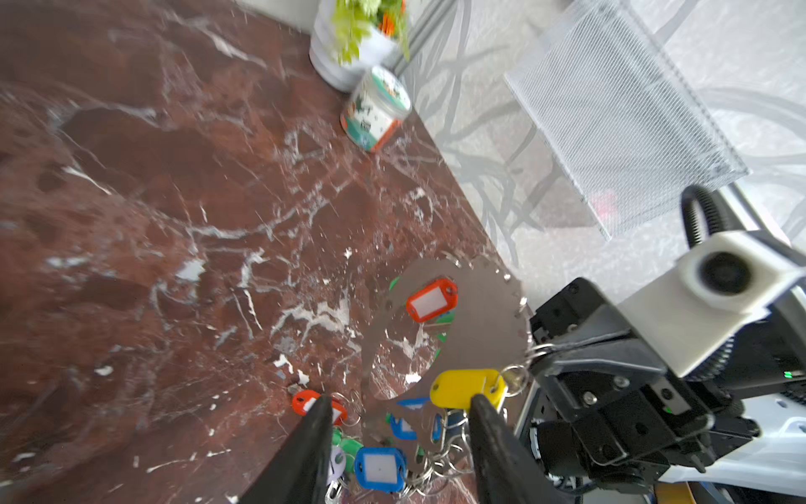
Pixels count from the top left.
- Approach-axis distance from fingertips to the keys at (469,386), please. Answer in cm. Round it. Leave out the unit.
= 5
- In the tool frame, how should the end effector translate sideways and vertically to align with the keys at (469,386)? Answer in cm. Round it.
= 4 to the right, 5 down
